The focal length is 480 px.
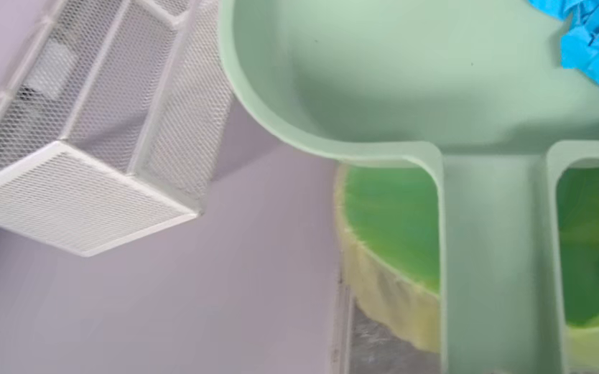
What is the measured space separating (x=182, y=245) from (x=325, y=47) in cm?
45.1

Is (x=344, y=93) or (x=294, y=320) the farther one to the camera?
(x=294, y=320)

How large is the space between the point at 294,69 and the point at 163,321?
0.435m

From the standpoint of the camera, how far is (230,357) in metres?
0.581

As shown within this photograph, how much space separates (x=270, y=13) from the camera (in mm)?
156

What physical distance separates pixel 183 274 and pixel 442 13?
47.1cm

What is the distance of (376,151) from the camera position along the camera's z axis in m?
0.111

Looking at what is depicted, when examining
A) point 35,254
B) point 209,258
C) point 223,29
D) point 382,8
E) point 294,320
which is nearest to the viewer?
point 223,29

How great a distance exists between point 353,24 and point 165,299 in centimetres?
44.7

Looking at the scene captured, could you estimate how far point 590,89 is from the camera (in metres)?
0.134

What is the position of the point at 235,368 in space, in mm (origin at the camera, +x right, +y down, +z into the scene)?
(-59, 181, 580)

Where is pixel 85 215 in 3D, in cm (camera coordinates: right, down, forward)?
(-14.5, 1.7, 40.8)

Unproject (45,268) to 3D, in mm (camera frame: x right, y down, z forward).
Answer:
(-203, 61, 491)

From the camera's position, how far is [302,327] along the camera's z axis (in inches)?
25.67

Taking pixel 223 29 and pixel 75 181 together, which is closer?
pixel 223 29

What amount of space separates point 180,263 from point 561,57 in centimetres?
49.0

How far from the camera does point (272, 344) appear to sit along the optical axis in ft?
2.023

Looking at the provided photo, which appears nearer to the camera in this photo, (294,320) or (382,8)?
(382,8)

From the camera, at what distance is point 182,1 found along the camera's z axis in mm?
579

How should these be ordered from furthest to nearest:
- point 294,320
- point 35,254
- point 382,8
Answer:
1. point 294,320
2. point 35,254
3. point 382,8

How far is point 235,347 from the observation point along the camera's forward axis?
1.924 feet

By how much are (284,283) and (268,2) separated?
1.712ft

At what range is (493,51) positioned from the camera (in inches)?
5.68
